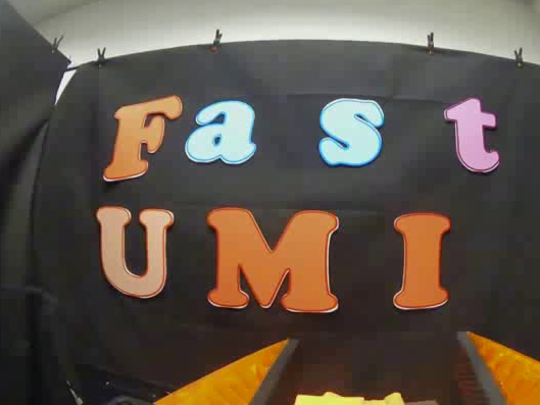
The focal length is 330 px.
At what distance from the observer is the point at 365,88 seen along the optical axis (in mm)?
1077

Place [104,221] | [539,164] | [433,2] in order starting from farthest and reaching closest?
[433,2], [104,221], [539,164]

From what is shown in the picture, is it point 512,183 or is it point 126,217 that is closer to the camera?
point 512,183

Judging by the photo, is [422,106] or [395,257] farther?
[422,106]

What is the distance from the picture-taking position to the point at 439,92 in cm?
102.4

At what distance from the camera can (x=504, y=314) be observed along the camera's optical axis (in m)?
0.766

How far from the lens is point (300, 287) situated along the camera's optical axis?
36.20 inches

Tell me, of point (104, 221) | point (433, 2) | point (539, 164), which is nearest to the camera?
point (539, 164)

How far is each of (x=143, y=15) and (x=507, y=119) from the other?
8.362 feet

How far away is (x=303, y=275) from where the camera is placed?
92.5 cm

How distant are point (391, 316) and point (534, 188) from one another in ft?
2.258

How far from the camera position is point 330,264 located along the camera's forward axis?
0.920m

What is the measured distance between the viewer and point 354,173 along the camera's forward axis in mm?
982

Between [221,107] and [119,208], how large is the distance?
0.537 m

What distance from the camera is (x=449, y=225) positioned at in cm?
87.8

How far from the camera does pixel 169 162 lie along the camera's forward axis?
112.2 cm

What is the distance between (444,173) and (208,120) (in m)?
0.822

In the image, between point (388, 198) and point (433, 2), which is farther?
point (433, 2)

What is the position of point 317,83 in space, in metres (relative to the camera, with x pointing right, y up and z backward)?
(0.147, 0.486, -1.116)

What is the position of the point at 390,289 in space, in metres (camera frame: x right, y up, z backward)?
(0.327, -0.284, -0.868)

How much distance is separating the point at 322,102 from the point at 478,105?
0.566 m

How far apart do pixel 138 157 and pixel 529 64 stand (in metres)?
1.662

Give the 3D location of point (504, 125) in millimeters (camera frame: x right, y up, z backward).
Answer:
(804, 326, -939)
